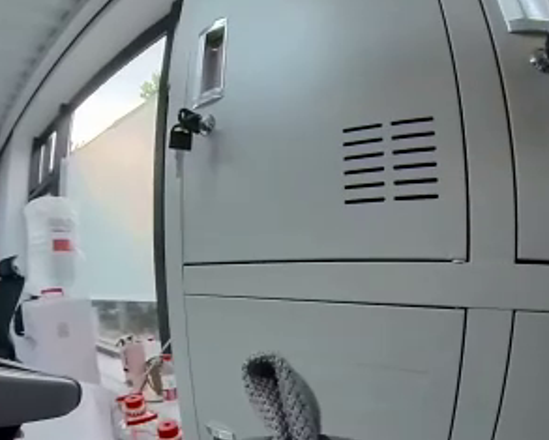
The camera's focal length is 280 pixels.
**Question:** How far apart are the vented door at pixel <328, 128> and the cloth at pixel <285, 439> in real space, point to point?
A: 0.12 m
B: 0.06 m
C: 0.38 m
D: 0.21 m
**Answer:** D

**Question:** Need depth of the vented door at pixel <328, 128> from the camera.
A: 0.41 m
B: 0.22 m
**Answer:** B

**Question:** Compared with the cloth at pixel <285, 439>, is point <383, 81> closer to the camera?
A: No
B: Yes
**Answer:** A

**Question:** I want to know how far point <96, 356> is from point <317, 337>.
A: 1.45 m
B: 2.49 m
C: 7.35 m
D: 4.28 m
**Answer:** A

**Question:** Which has more distance from the camera: point <207, 326> or point <120, 227>?
A: point <120, 227>
B: point <207, 326>
**Answer:** A

**Question:** So how far away from us is point <317, 337> in this picture?
A: 0.81 m
B: 1.61 m
C: 0.40 m
D: 0.20 m
**Answer:** D

**Question:** With point <461, 88> as zero, what's the depth of point <96, 356>?
A: 6.04 m
B: 3.32 m
C: 1.01 m
D: 1.83 m
**Answer:** C

**Question:** Find the depth of point <493, 113>.
A: 0.16 m
B: 0.31 m
C: 0.08 m
**Answer:** A

